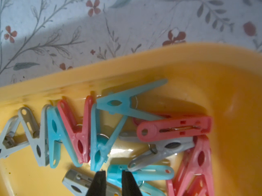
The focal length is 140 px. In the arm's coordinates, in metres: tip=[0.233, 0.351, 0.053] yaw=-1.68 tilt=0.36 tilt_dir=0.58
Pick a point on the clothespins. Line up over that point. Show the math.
Clothespins: pixel (101, 143)
Going straight down, the gripper lands at: (122, 153)
Error right in the image ~ -0.017 m
Error up in the image ~ 0.012 m
Image right, in the arm's axes = (cos(yaw), sin(yaw)) = (cos(-1.68), sin(-1.68)) = (-0.109, -0.994)
Image up, in the arm's axes = (-sin(yaw), cos(yaw)) = (0.994, -0.109)
Move = error right * image right + error up * image up = -0.017 * (-0.109, -0.994) + 0.012 * (0.994, -0.109) = (0.014, 0.016) m
Goal = tip + move = (0.233, 0.351) + (0.014, 0.016) = (0.247, 0.367) m
Distance to move = sqrt(0.014**2 + 0.016**2) = 0.021 m
Lined up before the move (within 0.02 m)? 0.021 >= 0.02, so no
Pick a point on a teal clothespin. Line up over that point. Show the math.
Teal clothespin: pixel (148, 172)
Going straight down, the gripper lands at: (122, 153)
Error right in the image ~ 0.023 m
Error up in the image ~ -0.010 m
Image right, in the arm's axes = (cos(yaw), sin(yaw)) = (cos(-1.68), sin(-1.68)) = (-0.109, -0.994)
Image up, in the arm's axes = (-sin(yaw), cos(yaw)) = (0.994, -0.109)
Move = error right * image right + error up * image up = 0.023 * (-0.109, -0.994) + (-0.010) * (0.994, -0.109) = (-0.012, -0.022) m
Goal = tip + move = (0.233, 0.351) + (-0.012, -0.022) = (0.221, 0.329) m
Distance to move = sqrt((-0.012)**2 + (-0.022)**2) = 0.025 m
Lined up before the move (within 0.02 m)? 0.025 >= 0.02, so no
